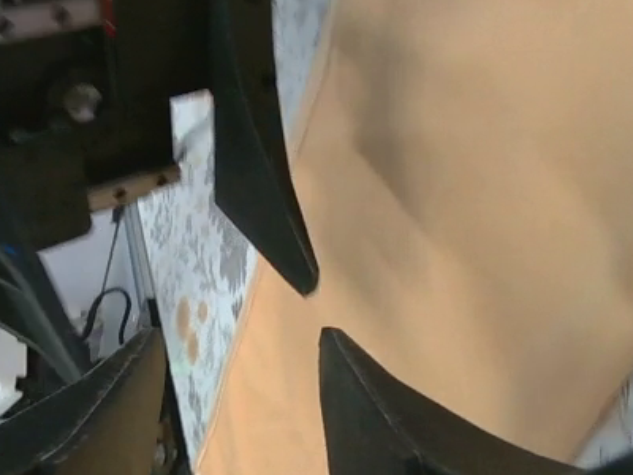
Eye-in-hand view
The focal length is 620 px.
Is the point at (616, 336) further away from the camera than the point at (49, 163)? (Y/N)
N
Let me know the depth of the point at (579, 144).
about 20.8 centimeters
Tell me the depth offset from the point at (24, 117) to the point at (309, 56).
about 15.8 centimeters
